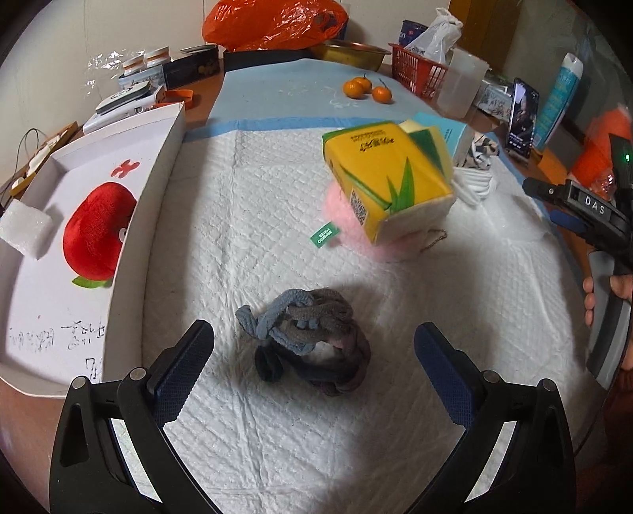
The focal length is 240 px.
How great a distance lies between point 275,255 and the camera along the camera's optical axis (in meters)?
0.16

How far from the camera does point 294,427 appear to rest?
10.5 centimetres

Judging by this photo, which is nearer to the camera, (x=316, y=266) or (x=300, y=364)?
(x=300, y=364)

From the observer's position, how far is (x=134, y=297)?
116 mm

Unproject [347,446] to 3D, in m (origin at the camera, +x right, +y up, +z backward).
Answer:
(0.018, -0.100, -0.100)

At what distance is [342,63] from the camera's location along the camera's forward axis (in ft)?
1.27

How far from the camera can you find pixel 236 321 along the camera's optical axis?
13.3cm

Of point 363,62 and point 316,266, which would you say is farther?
point 363,62

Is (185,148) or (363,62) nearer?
(185,148)

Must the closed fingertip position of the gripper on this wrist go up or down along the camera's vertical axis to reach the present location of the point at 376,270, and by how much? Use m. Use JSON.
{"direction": "up", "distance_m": 0.027}

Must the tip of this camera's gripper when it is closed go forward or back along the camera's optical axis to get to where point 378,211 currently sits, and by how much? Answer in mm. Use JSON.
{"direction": "back", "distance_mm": 21}

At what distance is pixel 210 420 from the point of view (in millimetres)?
101

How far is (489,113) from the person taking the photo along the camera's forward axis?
453 millimetres

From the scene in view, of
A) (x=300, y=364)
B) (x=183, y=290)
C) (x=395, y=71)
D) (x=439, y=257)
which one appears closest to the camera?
(x=300, y=364)

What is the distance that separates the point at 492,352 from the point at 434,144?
0.15 metres

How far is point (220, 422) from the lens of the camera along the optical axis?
101 millimetres

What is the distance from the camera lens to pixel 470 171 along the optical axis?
0.630 ft

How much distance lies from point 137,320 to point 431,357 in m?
0.16

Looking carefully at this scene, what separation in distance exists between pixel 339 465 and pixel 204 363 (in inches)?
3.49

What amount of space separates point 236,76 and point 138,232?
40.4 centimetres

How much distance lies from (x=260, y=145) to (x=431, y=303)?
0.22m

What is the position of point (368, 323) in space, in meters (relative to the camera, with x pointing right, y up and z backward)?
(0.033, -0.039, -0.140)

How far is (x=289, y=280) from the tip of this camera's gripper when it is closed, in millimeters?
33

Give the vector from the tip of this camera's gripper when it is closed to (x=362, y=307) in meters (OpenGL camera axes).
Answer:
(0.030, 0.005, -0.015)

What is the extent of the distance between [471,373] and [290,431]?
9.3 cm

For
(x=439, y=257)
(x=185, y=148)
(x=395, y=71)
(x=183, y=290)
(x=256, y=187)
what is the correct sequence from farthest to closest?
(x=395, y=71), (x=185, y=148), (x=256, y=187), (x=439, y=257), (x=183, y=290)

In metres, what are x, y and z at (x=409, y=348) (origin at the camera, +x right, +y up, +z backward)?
(0.058, -0.055, -0.133)
